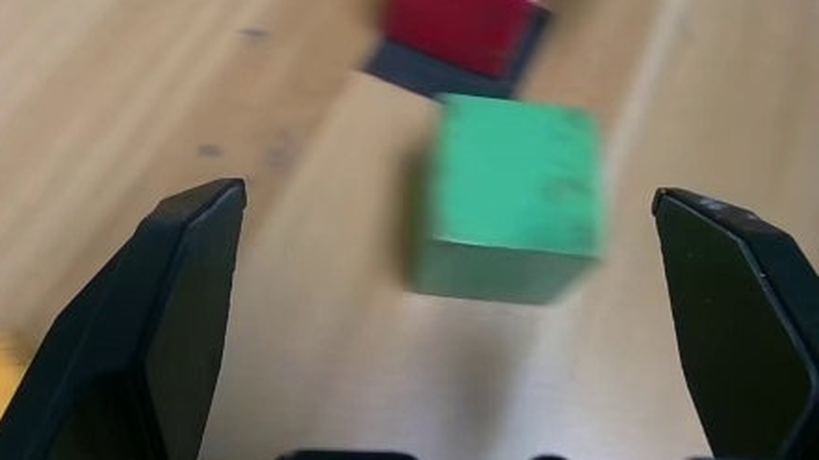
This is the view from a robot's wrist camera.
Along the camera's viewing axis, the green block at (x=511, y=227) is 17 centimeters out.
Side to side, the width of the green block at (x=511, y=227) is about 4 centimeters.
